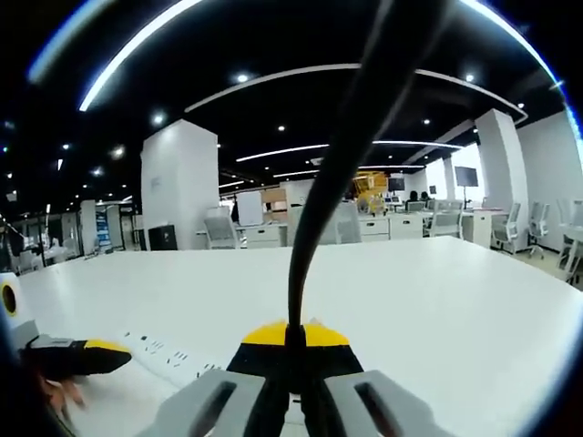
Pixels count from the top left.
As the crow flies, the surface at <376, 322> to the surface at <236, 184> is 5.5 meters.
Between the surface at <376, 322> and the surface at <283, 228>, the object deeper in the scene is the surface at <283, 228>.
The distance from the camera to the surface at <159, 118> is 2.0 meters.
The surface at <236, 184> sits 5.2 meters from the camera.
The camera sees the surface at <427, 115> at a depth of 2.8 meters.
Straight-line distance, the surface at <436, 188> to the surface at <159, 118>: 7.3 meters.
